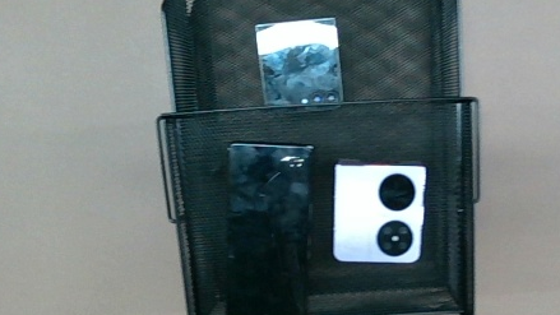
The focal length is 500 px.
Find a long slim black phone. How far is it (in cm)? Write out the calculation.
Position in the image: (268, 186)
Edge pixels: (227, 231), (309, 232)
Apparent size = √((309 - 227)² + (232 - 231)²) = 82 px
Real size ≈ 7.1 cm
Distance from the camera = focal length × real size / apparent size = 500 × 7.1 / 82 = 43.3 cm
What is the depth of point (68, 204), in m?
0.544
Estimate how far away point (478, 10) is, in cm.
53.3
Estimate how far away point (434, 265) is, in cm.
57.4
